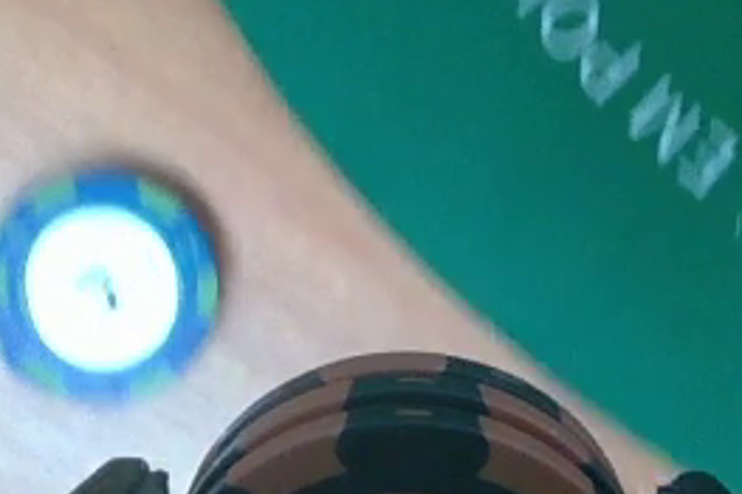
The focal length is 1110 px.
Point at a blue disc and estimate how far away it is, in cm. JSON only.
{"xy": [97, 275], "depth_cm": 18.9}
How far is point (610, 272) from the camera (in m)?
0.197
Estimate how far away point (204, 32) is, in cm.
19.4
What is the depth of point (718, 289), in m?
0.197
